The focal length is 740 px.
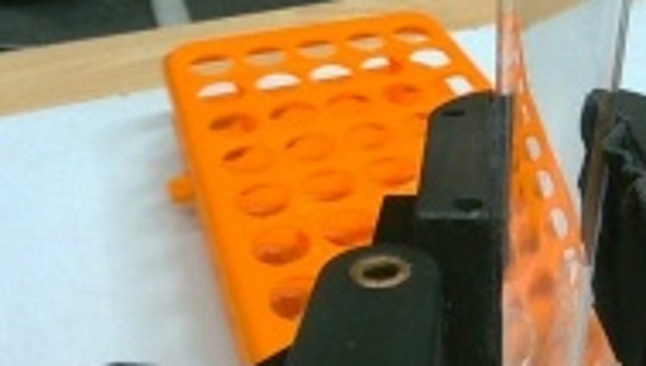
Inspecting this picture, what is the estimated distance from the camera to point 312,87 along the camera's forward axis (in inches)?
12.15

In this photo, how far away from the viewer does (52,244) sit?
316 millimetres

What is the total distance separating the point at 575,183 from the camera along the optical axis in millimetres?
76

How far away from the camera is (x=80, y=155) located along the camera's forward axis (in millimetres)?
357

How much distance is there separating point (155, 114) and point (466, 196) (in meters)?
0.318

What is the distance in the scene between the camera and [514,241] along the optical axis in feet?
0.267

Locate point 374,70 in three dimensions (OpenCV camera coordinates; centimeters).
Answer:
(2.3, -4.9, 32.4)

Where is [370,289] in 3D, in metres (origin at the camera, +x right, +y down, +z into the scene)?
(0.005, 0.010, 0.070)

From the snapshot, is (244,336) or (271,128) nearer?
(244,336)

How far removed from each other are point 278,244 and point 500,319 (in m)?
0.166

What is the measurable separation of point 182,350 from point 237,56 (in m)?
0.124

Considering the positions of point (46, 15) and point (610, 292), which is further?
point (46, 15)

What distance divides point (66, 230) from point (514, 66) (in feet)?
0.913

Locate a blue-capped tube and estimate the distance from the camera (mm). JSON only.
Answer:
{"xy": [558, 145], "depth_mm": 73}

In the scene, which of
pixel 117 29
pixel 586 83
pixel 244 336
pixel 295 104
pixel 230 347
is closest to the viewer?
pixel 586 83

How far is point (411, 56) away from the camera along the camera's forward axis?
330mm

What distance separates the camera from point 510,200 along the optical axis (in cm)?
7.9

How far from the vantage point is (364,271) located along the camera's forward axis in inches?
2.89
